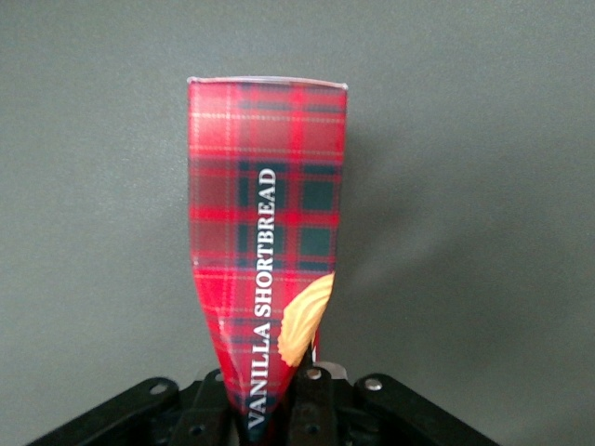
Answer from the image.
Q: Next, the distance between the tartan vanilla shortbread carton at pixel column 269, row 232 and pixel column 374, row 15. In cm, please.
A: 14.5 cm
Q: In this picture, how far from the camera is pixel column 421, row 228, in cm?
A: 19.4 cm
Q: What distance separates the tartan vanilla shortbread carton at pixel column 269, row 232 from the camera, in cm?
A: 9.3 cm
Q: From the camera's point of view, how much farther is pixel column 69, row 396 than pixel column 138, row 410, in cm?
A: 11.7 cm
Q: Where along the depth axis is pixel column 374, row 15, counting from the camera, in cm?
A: 17.9 cm
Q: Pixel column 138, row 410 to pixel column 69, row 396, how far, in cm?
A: 15.9 cm
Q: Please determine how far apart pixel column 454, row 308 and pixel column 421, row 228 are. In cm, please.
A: 5.0 cm
